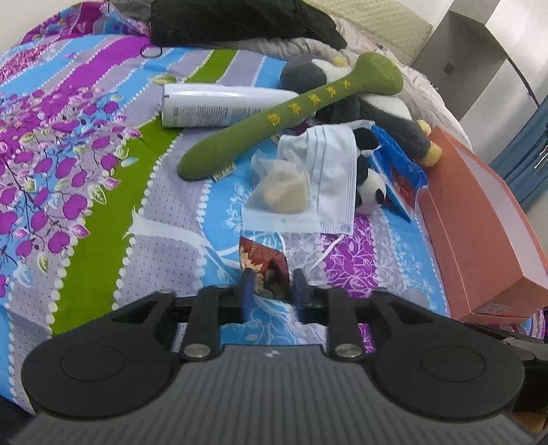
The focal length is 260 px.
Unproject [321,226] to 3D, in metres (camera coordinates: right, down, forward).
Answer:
(0.051, 0.011, 0.269)

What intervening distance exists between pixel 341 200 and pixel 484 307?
0.239 m

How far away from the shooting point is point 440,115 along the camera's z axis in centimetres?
80.3

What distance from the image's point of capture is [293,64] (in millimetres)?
398

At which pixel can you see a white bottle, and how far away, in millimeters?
(212, 106), 292 millimeters

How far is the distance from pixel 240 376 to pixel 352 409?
26mm

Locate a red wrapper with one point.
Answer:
(263, 263)

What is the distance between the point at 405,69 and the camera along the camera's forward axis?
1.011 meters

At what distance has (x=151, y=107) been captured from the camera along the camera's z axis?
0.303 meters

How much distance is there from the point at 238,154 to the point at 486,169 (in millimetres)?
571

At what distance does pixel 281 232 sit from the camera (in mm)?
253

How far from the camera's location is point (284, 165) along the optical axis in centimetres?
26.3

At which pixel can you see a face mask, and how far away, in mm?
(328,164), 281 mm

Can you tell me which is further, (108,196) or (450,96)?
(450,96)

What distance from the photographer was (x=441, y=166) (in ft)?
1.217

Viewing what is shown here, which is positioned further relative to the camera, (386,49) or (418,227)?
(386,49)

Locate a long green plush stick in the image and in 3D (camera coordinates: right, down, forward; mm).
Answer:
[274,116], at (2, -118, 289)

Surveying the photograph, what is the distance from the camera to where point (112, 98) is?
0.914ft

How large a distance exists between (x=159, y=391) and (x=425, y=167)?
0.497 meters

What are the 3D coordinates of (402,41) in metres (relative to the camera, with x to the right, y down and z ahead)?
(1.011, -1.353, 1.461)

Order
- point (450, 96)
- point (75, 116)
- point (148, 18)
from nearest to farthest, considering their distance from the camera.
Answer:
point (75, 116), point (148, 18), point (450, 96)
